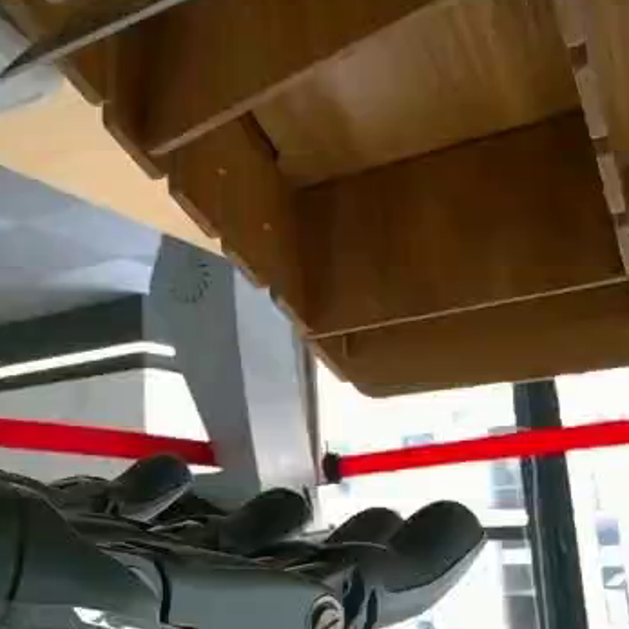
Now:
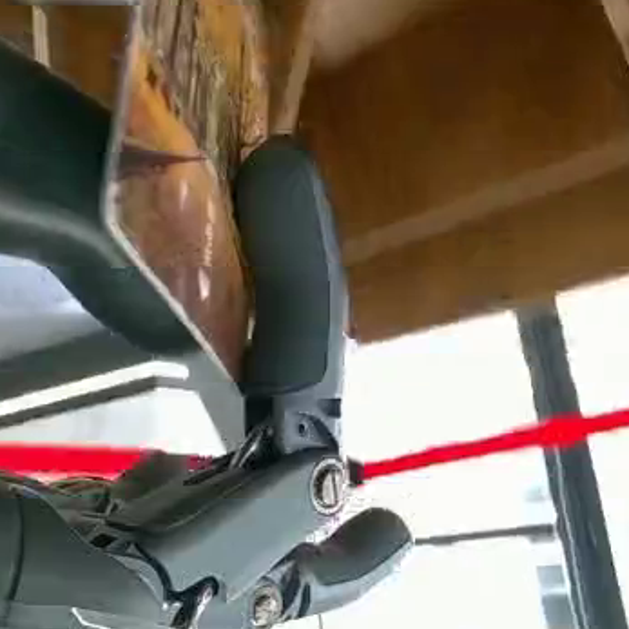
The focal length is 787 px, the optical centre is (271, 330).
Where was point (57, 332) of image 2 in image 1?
[50, 303]
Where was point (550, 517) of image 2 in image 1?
[521, 522]
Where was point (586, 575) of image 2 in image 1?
[552, 579]
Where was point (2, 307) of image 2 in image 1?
out of view
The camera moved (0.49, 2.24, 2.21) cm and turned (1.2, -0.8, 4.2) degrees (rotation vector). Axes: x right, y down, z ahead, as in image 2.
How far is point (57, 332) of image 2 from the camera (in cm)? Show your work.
Match in image 1: (50, 303)
Lens distortion: small
Without the rotation = (50, 303) rotated by (-1.2, 0.8, -4.2) degrees = (61, 335)
Disparity in x = 61 - 57 = 4 px, too small to triangulate
Estimated depth ≈ 335.1 cm
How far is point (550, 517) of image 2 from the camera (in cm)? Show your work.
Match in image 1: (521, 522)
Lens distortion: small
Without the rotation = (521, 522) rotated by (-1.2, 0.8, -4.2) degrees = (549, 521)
Disparity in y = 521 - 517 = 4 px, too small to triangulate
Estimated depth ≈ 348.0 cm
